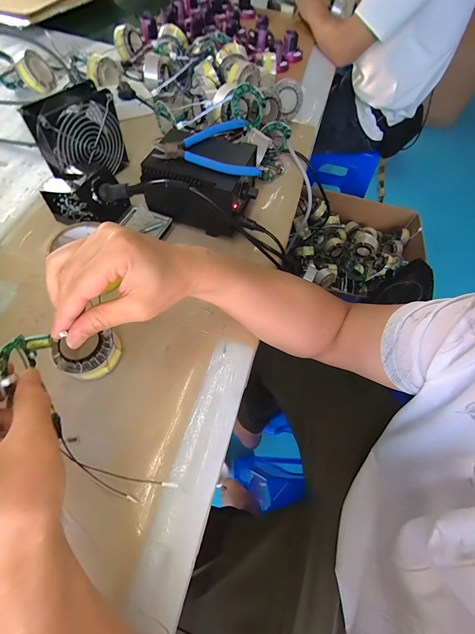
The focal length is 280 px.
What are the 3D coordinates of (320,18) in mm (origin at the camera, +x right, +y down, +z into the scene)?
(234, -840, 777)

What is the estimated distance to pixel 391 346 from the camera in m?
0.300

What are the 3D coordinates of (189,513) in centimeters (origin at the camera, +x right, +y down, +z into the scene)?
(-4.7, 19.3, 27.2)

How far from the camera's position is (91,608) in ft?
0.602

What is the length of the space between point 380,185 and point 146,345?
185.1cm

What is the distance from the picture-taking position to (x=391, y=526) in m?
0.329

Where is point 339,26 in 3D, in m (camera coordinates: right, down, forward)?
(0.265, -0.753, 0.717)

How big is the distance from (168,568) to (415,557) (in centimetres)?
23.0

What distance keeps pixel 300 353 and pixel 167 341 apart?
17.7 cm

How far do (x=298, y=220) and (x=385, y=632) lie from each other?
904mm

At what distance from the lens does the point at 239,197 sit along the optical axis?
16.30 inches

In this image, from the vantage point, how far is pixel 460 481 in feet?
0.835

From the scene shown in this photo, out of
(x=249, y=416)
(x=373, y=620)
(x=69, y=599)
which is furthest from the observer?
(x=249, y=416)

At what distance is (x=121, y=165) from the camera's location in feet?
1.609

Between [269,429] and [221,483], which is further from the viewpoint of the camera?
[269,429]

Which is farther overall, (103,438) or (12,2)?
(12,2)

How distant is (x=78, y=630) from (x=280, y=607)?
0.257 meters

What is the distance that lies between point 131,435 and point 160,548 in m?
0.105

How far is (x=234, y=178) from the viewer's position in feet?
1.209

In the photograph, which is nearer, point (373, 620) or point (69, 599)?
point (69, 599)

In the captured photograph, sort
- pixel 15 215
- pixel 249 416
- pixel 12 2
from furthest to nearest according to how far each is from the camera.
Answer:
pixel 12 2, pixel 249 416, pixel 15 215

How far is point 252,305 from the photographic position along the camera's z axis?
0.310 metres

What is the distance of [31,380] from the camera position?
21.2 cm
